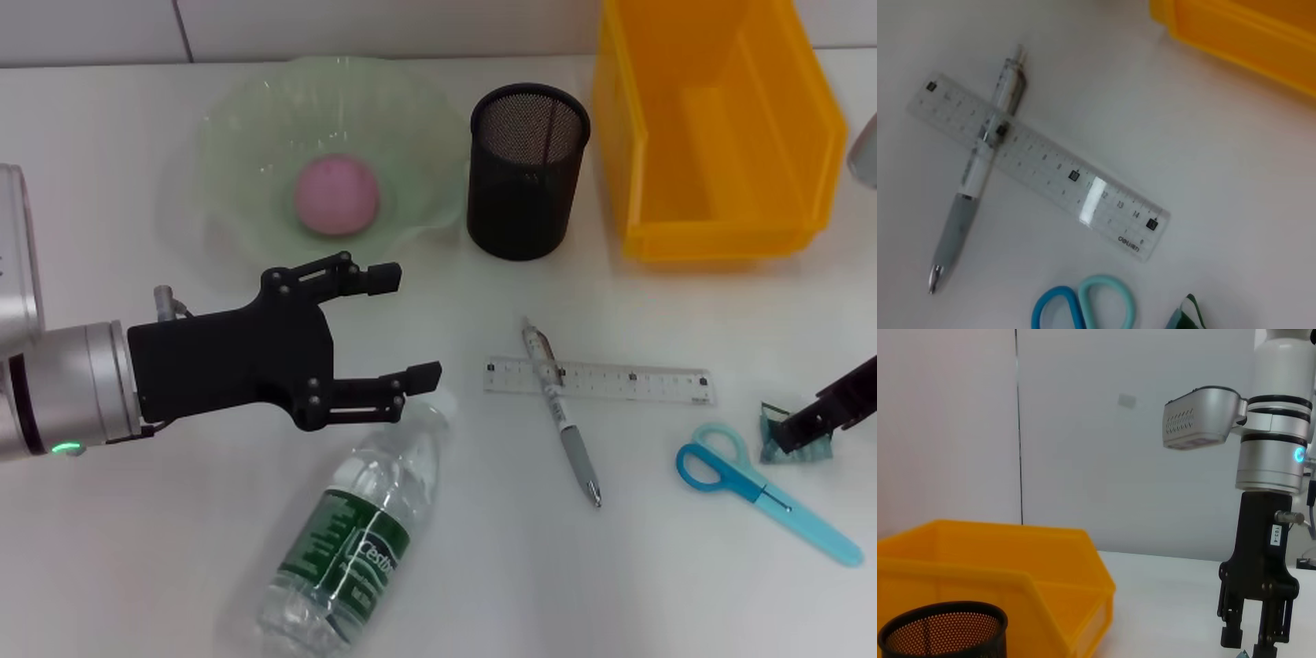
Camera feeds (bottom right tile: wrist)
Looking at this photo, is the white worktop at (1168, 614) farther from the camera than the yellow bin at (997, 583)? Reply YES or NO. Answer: YES.
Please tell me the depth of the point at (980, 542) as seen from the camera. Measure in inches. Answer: 20.3
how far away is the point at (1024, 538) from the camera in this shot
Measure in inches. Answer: 19.9
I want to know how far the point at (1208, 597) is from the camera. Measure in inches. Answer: 24.4
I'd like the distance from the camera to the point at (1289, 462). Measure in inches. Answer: 14.8
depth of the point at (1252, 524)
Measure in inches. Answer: 15.1
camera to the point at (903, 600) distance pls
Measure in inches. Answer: 16.1
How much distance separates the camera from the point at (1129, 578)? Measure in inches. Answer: 27.0
